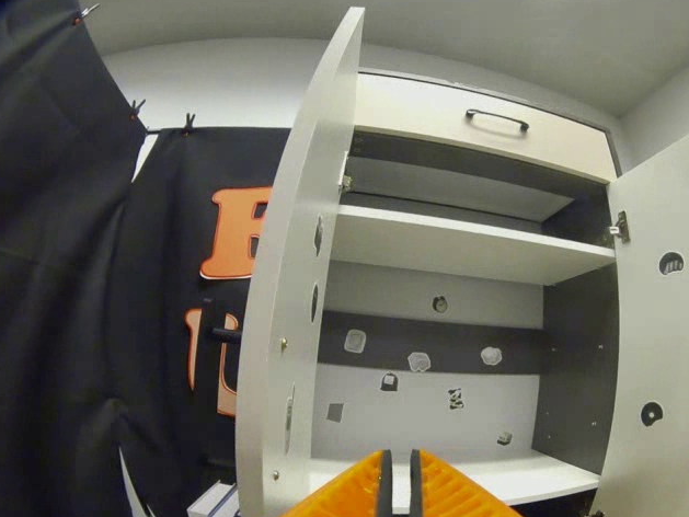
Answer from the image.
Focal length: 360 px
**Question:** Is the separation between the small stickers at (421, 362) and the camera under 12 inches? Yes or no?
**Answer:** No.

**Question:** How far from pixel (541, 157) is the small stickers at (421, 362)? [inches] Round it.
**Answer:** 20 inches.

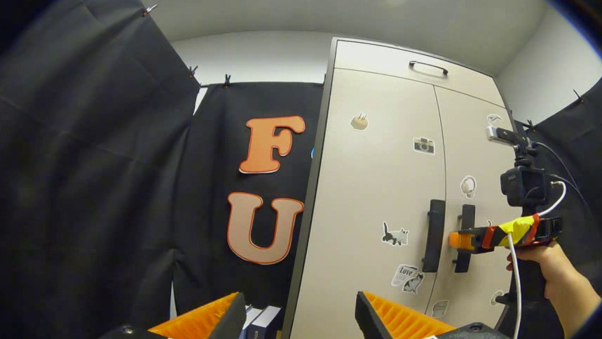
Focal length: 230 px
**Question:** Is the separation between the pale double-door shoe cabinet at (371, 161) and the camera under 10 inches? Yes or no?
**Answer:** No.

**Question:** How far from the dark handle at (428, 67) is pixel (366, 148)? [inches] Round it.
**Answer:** 15 inches.

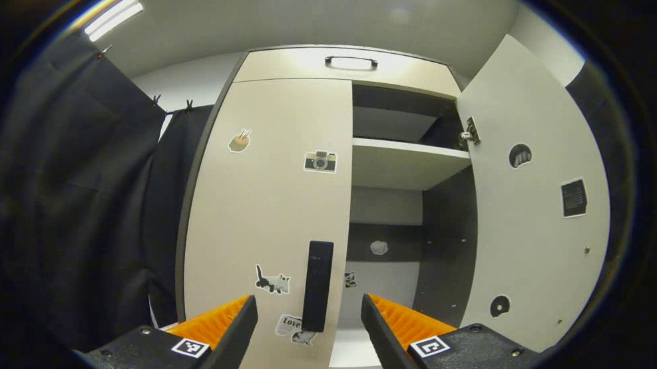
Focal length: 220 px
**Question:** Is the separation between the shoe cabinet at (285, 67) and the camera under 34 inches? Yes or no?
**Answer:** Yes.

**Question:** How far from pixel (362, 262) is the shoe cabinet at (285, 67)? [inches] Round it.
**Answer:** 24 inches.

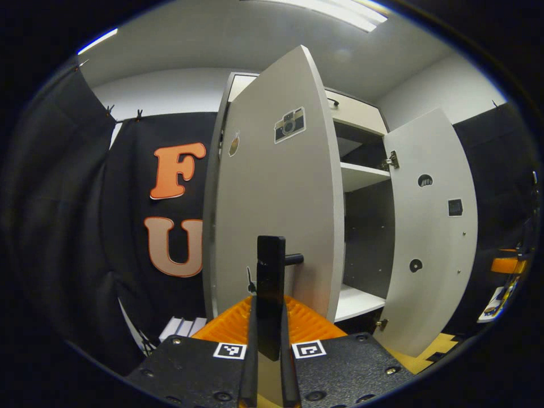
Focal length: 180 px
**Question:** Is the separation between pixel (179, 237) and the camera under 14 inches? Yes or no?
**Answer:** No.

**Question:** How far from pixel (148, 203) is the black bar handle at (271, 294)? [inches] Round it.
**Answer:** 32 inches.

